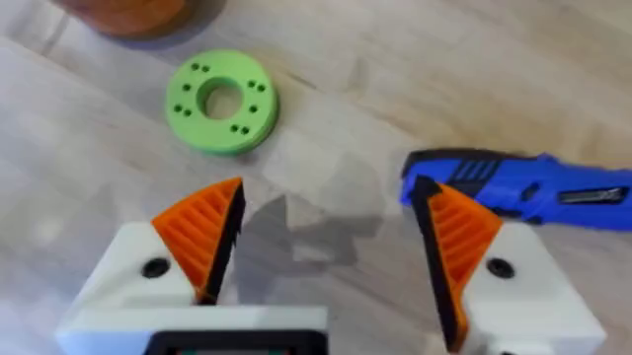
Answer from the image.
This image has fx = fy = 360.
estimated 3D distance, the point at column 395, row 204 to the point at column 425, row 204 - 11.7 centimetres
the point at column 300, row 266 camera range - 28.8 centimetres
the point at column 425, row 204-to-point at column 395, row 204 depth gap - 11.6 centimetres
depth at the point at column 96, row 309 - 13.2 centimetres
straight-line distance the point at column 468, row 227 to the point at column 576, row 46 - 26.5 centimetres
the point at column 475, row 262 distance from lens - 14.6 centimetres
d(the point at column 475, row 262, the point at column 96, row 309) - 14.6 centimetres
